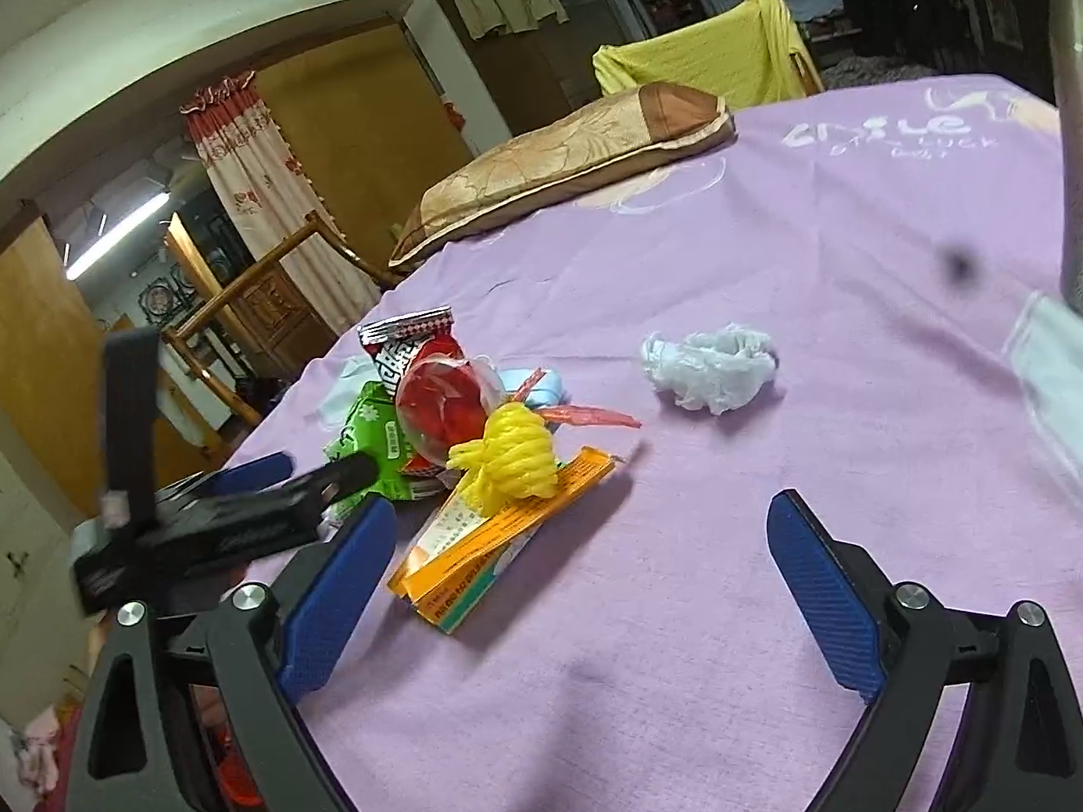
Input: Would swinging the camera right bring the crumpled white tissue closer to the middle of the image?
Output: yes
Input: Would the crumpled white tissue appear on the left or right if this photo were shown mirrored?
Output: left
